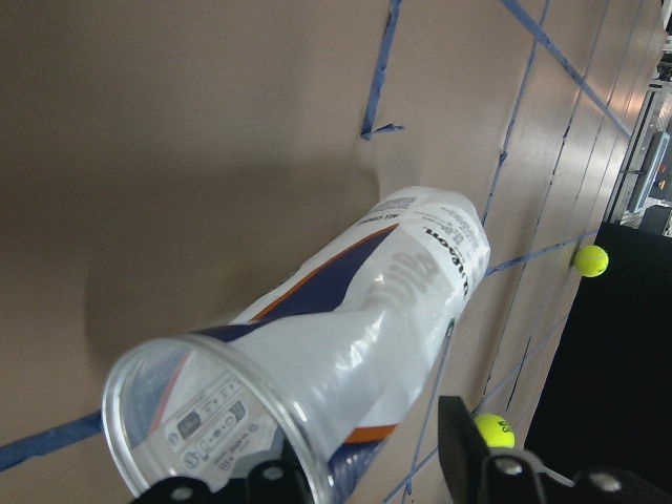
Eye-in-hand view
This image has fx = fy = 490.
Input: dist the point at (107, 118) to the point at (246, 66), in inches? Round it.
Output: 2 in
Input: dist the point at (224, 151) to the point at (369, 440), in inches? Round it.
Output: 5 in
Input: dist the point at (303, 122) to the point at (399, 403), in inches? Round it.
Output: 5 in
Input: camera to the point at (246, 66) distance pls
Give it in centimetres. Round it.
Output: 19 cm from the camera.
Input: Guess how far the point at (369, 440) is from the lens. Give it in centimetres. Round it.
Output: That's 16 cm.
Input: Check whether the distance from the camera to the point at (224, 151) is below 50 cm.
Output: Yes
